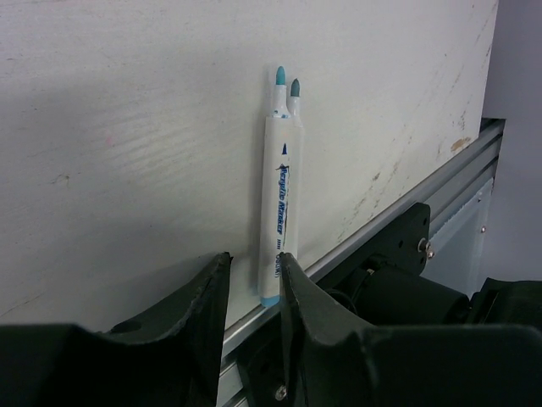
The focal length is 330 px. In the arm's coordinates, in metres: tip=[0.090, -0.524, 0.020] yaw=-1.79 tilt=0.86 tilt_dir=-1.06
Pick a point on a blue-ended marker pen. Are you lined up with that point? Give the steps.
Blue-ended marker pen: pixel (283, 140)
Going straight down, the gripper lands at: (239, 250)
Gap right in the image ≈ 0.020 m
Gap up in the image ≈ 0.052 m
Image right, in the arm's axes = (cos(yaw), sin(yaw)) = (cos(-1.79), sin(-1.79)) = (-0.217, -0.976)
Image up, in the arm's axes = (-sin(yaw), cos(yaw)) = (0.976, -0.217)
Move = gap right × image right + gap up × image up = 0.020 × (-0.217, -0.976) + 0.052 × (0.976, -0.217) = (0.046, -0.031) m
Goal = tip + move = (0.090, -0.524) + (0.046, -0.031) = (0.136, -0.555) m
Distance to move = √(0.046² + (-0.031)²) = 0.055 m
Lined up (within 0.02 m)? 0.055 ≥ 0.02, so no
